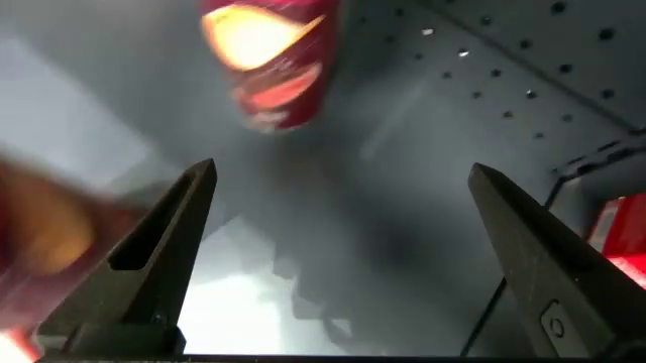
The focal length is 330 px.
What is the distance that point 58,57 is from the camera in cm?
26.7

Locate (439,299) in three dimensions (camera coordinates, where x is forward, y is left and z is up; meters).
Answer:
(0.218, -0.078, -0.079)

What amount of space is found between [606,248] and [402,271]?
12.5 centimetres

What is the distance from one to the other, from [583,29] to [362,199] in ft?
0.504

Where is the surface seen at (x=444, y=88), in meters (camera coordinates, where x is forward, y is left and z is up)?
(0.251, -0.094, 0.071)

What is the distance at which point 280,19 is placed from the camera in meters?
0.148

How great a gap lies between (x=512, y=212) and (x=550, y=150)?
17.1cm

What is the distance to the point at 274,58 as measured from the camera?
168 millimetres

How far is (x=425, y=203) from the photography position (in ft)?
0.782

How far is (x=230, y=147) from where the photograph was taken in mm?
243

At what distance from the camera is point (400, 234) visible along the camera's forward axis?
23.0 centimetres

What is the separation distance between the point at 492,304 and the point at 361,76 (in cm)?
19.3

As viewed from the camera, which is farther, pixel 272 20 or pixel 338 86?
pixel 338 86

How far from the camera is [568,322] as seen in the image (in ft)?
0.240

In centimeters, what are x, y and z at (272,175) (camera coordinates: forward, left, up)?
(23.7, 3.6, 0.4)

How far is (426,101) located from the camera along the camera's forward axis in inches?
10.33

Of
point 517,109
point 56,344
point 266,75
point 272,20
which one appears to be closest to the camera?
point 56,344

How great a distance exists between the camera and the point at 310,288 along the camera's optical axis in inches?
8.41

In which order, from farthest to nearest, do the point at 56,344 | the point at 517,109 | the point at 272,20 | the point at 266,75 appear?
the point at 517,109 → the point at 266,75 → the point at 272,20 → the point at 56,344

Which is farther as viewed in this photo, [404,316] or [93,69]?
[93,69]

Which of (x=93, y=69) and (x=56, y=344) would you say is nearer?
(x=56, y=344)

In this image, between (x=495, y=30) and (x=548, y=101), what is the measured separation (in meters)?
0.058

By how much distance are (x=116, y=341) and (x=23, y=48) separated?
1.066 feet
